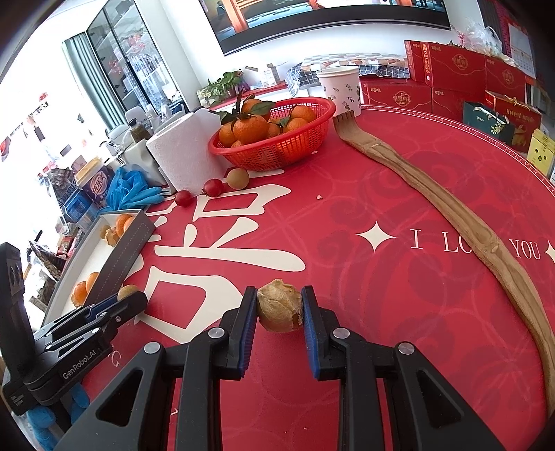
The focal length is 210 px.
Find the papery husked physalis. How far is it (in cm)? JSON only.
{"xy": [279, 309], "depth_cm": 10.0}
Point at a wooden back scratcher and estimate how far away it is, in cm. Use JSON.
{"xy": [461, 221], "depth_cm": 11.7}
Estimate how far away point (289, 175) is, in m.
0.230
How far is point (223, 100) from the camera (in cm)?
159.4
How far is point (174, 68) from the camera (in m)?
1.318
